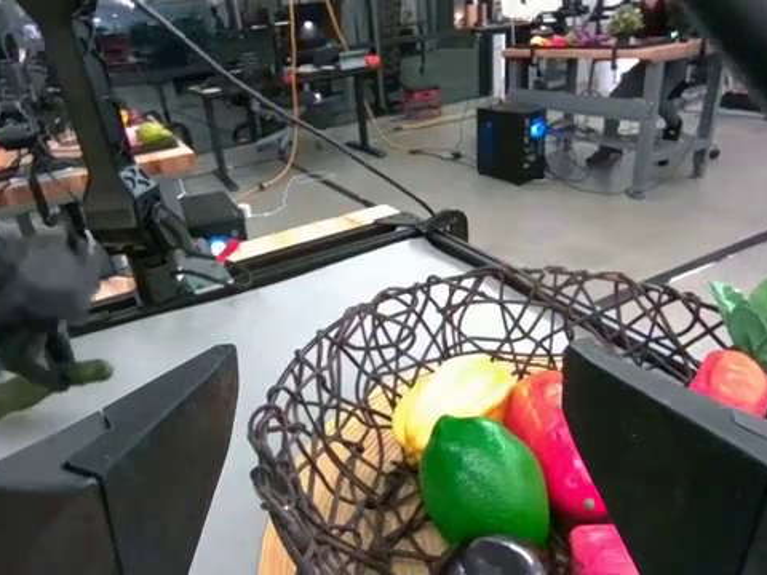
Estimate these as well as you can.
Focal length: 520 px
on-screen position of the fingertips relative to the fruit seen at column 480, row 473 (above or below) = above
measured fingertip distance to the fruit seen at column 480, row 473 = 7.5 in
